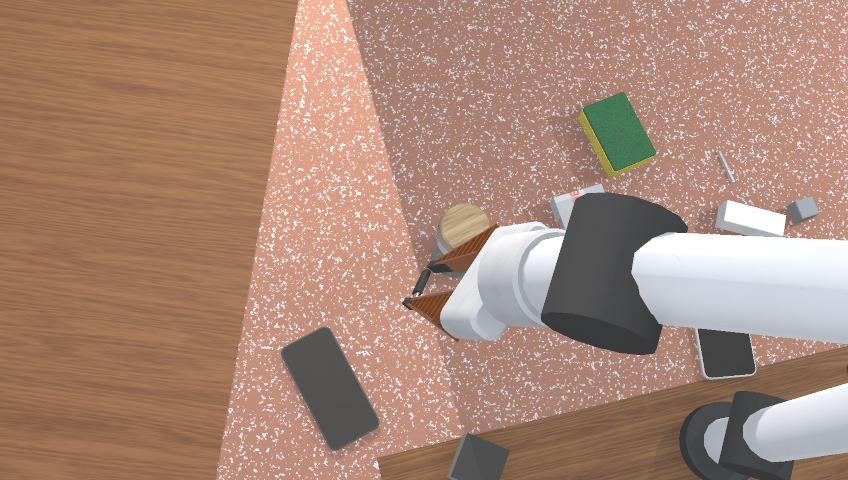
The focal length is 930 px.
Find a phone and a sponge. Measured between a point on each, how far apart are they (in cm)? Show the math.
Phone: at (330, 388), depth: about 119.6 cm
Sponge: at (616, 135), depth: about 128.5 cm
Offset in the image plane: about 51.3 cm
Depth offset = 128.5 - 119.6 = 8.9 cm
Total distance = sqrt(offset in the image plane^2 + depth offset^2) = sqrt(51.3^2 + 8.9^2) = 52.1 cm
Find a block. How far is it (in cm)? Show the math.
Position in the image: (749, 220)
Edge pixels: (718, 212), (783, 229)
Size in the image = sqrt((783 - 718)^2 + (229 - 212)^2) = 67 px
Real size: about 8.9 cm
Depth = focal length * real size / size in the image = 930 * 8.9 / 67 = 123.5 cm
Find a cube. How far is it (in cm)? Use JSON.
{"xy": [803, 209], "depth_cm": 128.3}
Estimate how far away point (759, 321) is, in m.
0.55
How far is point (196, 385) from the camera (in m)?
1.83
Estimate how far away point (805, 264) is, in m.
0.53
